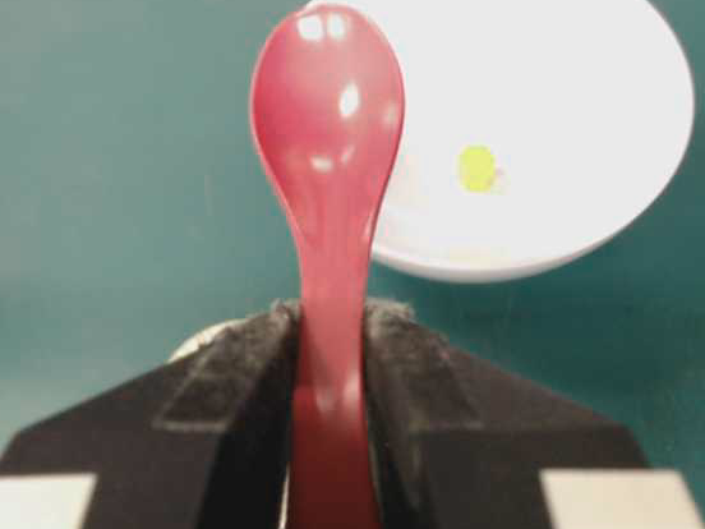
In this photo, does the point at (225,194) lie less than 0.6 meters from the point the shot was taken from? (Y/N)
Y
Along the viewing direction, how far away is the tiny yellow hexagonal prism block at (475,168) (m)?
0.338
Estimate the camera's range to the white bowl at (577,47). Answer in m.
0.341
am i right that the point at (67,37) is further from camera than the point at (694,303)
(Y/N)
Y
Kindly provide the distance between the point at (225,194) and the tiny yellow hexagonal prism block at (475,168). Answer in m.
0.112
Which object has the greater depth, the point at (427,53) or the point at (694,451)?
point at (427,53)
